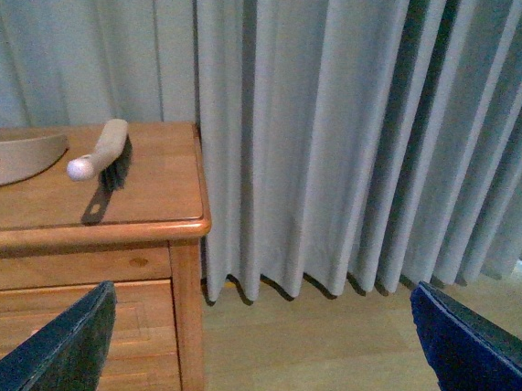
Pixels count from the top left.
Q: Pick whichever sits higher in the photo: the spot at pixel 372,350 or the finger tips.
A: the finger tips
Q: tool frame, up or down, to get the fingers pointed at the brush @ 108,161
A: down
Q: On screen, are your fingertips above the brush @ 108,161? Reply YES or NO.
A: NO
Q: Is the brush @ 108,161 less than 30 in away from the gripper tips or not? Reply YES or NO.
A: YES
